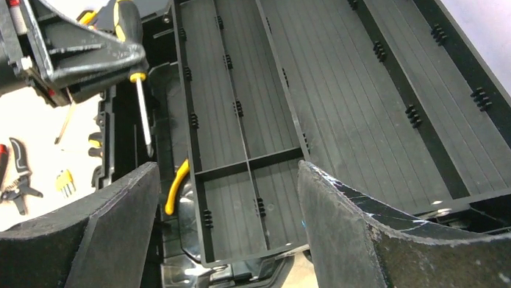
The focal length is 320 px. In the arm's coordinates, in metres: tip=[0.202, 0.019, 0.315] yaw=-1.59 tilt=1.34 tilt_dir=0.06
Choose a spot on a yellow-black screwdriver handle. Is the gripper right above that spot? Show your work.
Yellow-black screwdriver handle: pixel (126, 15)
Going straight down, the gripper lands at: (288, 232)
Error right in the picture ≈ -0.116 m
Error up in the picture ≈ 0.183 m
Picture right, in the arm's axes = (cos(yaw), sin(yaw)) = (cos(-1.59), sin(-1.59)) = (-0.019, -1.000)
Picture up, in the arm's axes = (-sin(yaw), cos(yaw)) = (1.000, -0.019)
Move = error right × picture right + error up × picture up = -0.116 × (-0.019, -1.000) + 0.183 × (1.000, -0.019) = (0.185, 0.113) m
Target = tip + move = (0.202, 0.019) + (0.185, 0.113) = (0.387, 0.132) m
Length of the move = √(0.185² + 0.113²) = 0.217 m
Lined up (within 0.02 m)? 0.217 ≥ 0.02, so no
